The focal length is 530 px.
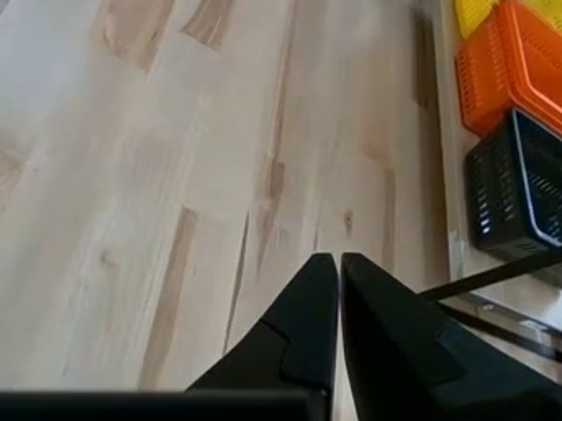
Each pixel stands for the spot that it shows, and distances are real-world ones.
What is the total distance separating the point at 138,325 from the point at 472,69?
1.180 feet

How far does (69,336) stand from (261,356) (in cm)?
22.1

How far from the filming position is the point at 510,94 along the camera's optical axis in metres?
0.416

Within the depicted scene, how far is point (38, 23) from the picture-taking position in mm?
308

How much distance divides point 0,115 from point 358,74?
0.987ft

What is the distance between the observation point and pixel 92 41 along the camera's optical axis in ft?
1.068

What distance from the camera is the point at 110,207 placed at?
29.4 cm

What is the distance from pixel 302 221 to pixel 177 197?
0.094 meters

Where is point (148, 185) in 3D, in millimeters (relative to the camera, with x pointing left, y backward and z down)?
(77, -313, -14)

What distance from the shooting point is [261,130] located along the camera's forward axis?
0.381 m

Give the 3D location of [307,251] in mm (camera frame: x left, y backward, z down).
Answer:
(-18, -366, 28)

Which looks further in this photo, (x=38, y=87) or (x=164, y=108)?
(x=164, y=108)

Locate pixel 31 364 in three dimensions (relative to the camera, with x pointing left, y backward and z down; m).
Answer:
(0.112, -0.245, 0.069)

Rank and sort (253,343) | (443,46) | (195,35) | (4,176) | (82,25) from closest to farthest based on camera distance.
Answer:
1. (253,343)
2. (4,176)
3. (82,25)
4. (195,35)
5. (443,46)

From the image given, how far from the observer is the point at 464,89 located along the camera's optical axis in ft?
1.545

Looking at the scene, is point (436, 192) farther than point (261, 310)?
Yes

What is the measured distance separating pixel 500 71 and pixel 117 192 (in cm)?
32.0

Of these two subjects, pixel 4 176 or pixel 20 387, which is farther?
pixel 4 176

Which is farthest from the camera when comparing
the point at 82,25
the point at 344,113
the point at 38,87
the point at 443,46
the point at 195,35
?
the point at 443,46

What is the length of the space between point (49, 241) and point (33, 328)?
4.3 cm

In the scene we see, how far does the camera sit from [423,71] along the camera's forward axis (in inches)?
21.48

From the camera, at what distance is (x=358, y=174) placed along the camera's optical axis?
42.6cm

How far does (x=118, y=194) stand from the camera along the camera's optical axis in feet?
0.984
